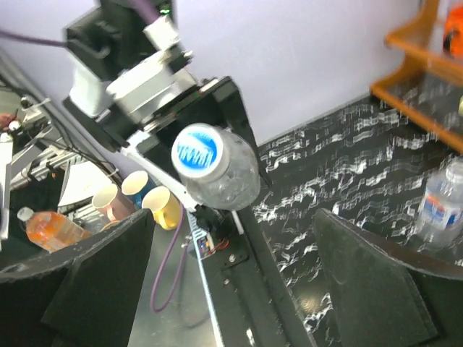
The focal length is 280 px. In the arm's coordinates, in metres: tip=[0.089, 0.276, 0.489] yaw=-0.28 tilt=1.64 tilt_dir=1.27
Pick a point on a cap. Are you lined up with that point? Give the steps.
Cap: at (200, 155)
Going straight down, the gripper lands: below the picture
Error right in the picture ≈ -0.012 m
Error up in the picture ≈ 0.030 m
Picture right, in the arm's axes = (cos(yaw), sin(yaw)) = (cos(-0.28), sin(-0.28)) = (0.961, -0.276)
Picture up, in the arm's axes = (-sin(yaw), cos(yaw)) = (0.276, 0.961)
Move = error right × picture right + error up × picture up = -0.012 × (0.961, -0.276) + 0.030 × (0.276, 0.961) = (-0.003, 0.032) m
Goal = tip + move = (0.089, 0.276) + (-0.003, 0.032) = (0.086, 0.308) m
Distance to move = √((-0.003)² + 0.032²) = 0.032 m
Lined up (within 0.02 m)? 0.032 ≥ 0.02, so no
